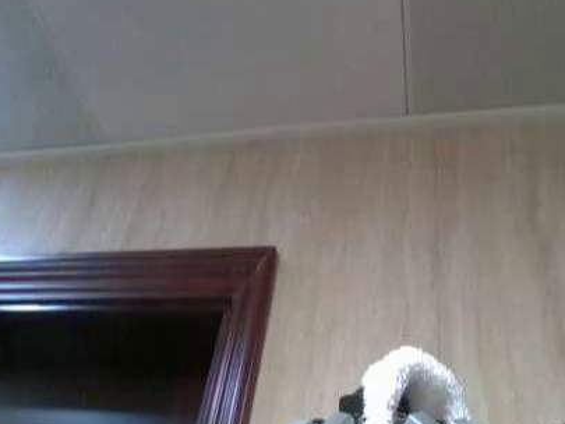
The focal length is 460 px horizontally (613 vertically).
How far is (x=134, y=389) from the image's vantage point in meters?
0.782

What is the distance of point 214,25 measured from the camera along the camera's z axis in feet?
2.539

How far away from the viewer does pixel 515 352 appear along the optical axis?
535 mm

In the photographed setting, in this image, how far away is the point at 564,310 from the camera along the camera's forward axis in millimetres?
545

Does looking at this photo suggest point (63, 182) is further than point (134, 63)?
Yes

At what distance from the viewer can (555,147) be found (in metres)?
0.680

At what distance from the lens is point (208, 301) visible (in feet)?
2.285

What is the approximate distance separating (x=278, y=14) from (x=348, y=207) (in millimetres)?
251

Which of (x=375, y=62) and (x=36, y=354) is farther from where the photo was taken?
(x=36, y=354)

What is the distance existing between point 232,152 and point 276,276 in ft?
0.832

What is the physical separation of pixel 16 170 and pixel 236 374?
26.81 inches

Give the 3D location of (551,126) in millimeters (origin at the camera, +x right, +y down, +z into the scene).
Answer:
(447, -109, 704)

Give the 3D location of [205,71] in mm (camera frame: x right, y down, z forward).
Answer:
(-128, -180, 827)

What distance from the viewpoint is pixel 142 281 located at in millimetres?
746

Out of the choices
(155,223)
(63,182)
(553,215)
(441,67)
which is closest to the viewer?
(553,215)

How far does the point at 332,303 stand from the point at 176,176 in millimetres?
389

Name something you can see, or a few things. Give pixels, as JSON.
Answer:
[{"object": "white tuft", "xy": [408, 391]}]

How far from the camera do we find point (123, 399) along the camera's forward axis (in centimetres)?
77.8
